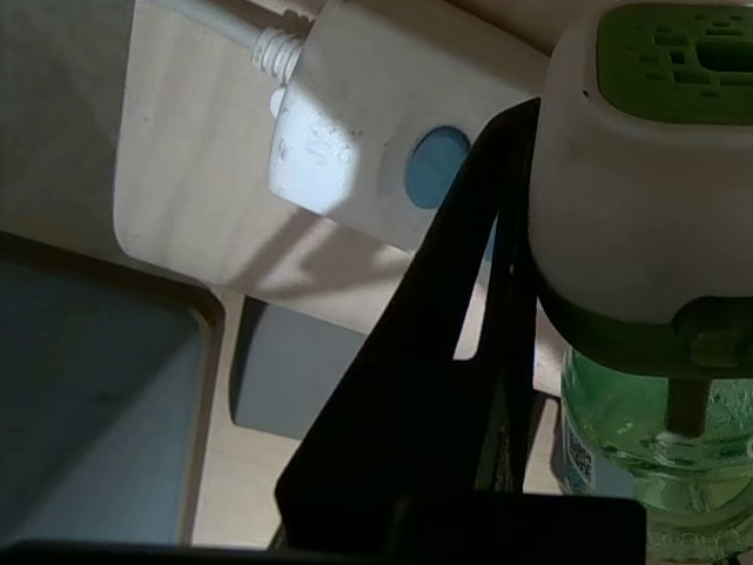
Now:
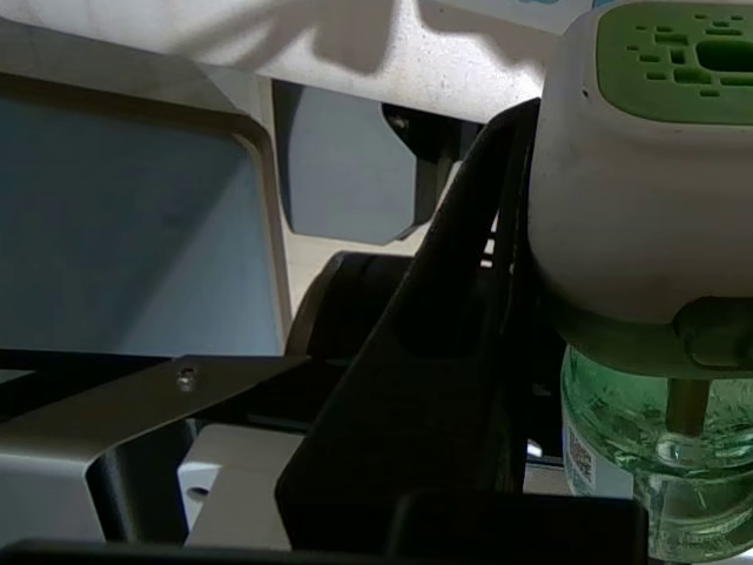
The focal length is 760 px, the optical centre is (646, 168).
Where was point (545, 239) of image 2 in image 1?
on the gripper
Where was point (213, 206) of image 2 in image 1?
[149, 384]
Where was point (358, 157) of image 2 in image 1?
[326, 352]
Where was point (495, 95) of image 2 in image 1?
hidden
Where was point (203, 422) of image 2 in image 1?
out of view
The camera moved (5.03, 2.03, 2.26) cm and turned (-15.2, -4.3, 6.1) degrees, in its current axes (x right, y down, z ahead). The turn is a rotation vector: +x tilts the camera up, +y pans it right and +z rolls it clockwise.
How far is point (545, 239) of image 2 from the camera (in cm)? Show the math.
Match in image 1: it moves with the camera, so can't triangulate
Estimated depth ≈ 9.5 cm
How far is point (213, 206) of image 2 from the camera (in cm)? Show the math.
Match in image 1: (149, 384)
Lens distortion: small
With the camera's turn undone = (149, 384) rotated by (15.2, 4.3, -6.1) degrees = (259, 216)
Parallax in x = 259 − 213 = 46 px
Pixels from centre = 259 − 646 = -387 px
Depth = (focal length × move right − pixels from centre × move ahead) ÷ parallax = (760 × 5.03 − (-387) × 2.26) ÷ 46 = (3822.8 − (-874.62)) ÷ 46 = 4697.42 ÷ 46 = 102.1 cm
